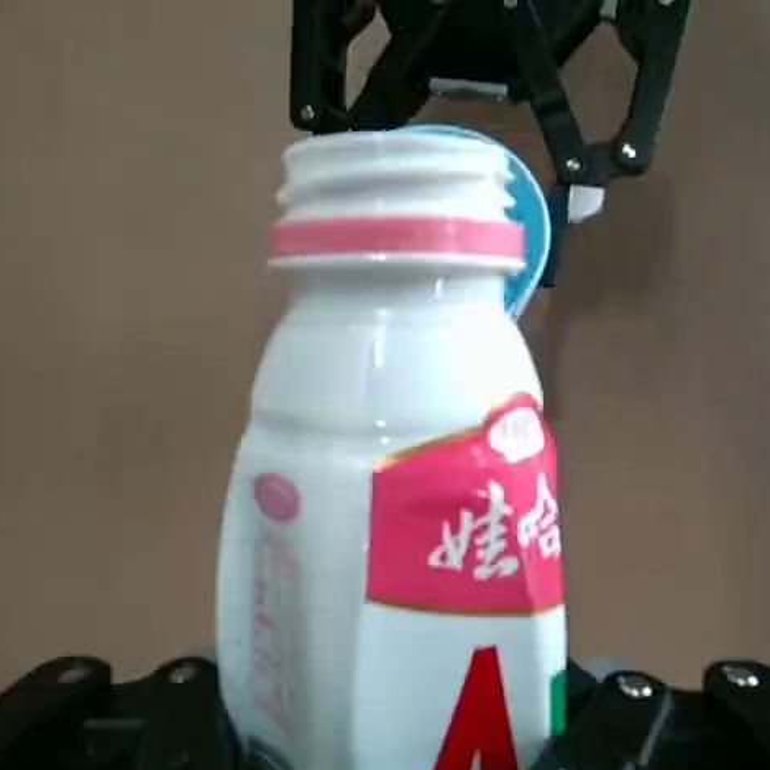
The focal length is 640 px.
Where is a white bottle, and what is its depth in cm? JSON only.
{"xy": [393, 619], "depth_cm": 8.3}
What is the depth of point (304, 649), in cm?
8.6
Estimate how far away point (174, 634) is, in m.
0.252
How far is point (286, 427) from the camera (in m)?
0.089
